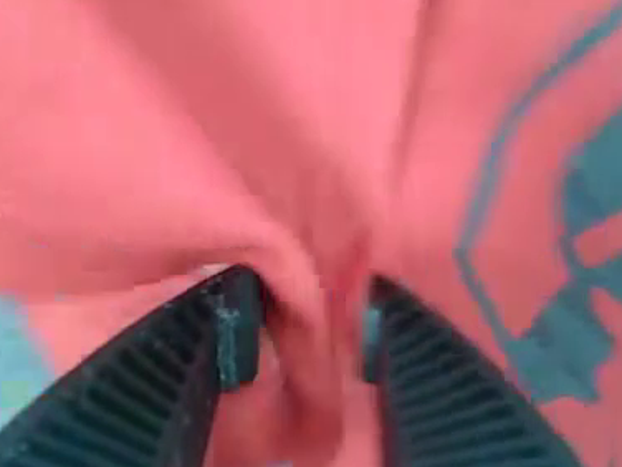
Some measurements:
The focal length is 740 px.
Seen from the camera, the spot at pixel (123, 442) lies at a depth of 3.6 in.
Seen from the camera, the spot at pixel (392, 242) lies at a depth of 5.4 in.
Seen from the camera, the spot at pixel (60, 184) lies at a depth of 5.1 in.
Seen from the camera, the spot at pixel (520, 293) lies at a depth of 5.7 in.
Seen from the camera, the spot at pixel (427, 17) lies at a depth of 5.1 in.
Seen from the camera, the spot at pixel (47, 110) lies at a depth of 5.0 in.
